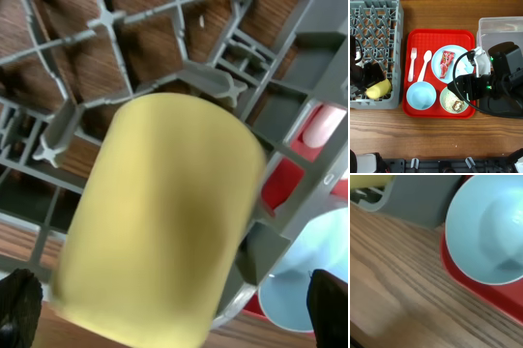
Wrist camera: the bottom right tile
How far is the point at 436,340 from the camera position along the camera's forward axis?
431mm

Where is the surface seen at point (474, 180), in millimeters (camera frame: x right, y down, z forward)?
(40, -85, 353)

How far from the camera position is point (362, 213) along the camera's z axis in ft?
1.717

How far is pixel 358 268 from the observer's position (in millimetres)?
522

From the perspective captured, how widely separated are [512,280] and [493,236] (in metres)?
0.075

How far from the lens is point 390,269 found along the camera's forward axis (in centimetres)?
48.3

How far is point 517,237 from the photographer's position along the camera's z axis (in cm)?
36.6

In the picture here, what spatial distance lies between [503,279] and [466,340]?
10.4 cm

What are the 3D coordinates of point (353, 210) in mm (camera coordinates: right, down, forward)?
(-129, -81, 535)

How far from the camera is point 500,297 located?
14.75 inches

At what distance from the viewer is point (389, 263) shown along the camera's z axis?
19.07 inches

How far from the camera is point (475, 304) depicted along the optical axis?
0.399 m

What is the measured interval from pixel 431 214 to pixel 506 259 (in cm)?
10.7

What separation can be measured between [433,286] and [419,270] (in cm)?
3.0

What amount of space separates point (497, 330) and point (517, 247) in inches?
3.73

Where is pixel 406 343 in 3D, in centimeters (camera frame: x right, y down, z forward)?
(-3.9, 10.7, 46.0)

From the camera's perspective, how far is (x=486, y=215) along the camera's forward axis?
0.385 meters
